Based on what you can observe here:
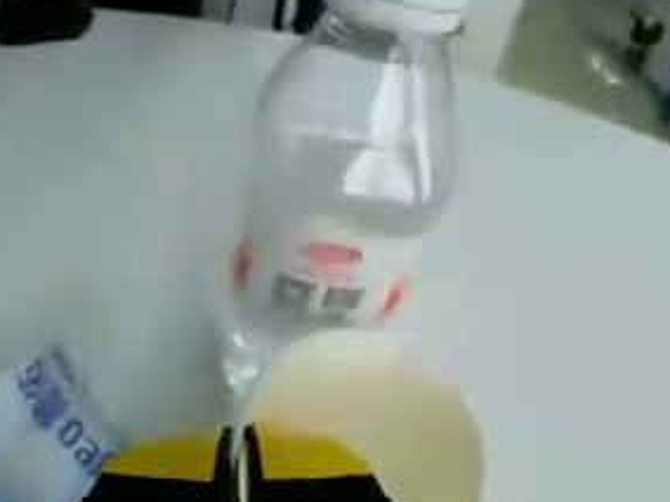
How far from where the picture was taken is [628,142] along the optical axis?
1.622 ft

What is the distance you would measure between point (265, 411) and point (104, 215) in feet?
0.57

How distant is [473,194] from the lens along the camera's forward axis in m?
0.34

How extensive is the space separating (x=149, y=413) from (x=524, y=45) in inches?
128.93

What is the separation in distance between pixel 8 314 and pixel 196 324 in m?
0.09

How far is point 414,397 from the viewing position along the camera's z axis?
129 millimetres

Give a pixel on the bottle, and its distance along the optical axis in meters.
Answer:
[350,161], 0.111 meters

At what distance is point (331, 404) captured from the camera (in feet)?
0.41

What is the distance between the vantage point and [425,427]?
0.13 m

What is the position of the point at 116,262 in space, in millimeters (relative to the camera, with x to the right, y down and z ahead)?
(-106, 7, 230)

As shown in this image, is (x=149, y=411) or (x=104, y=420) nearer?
(x=104, y=420)

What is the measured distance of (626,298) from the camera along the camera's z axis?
0.31 metres

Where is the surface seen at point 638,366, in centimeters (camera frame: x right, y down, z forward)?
(19.6, 7.5, 27.0)

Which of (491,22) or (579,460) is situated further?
(491,22)

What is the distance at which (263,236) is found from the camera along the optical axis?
0.427 feet

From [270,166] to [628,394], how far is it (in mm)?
260

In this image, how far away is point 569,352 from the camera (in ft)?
0.87

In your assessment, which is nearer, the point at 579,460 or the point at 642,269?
the point at 579,460
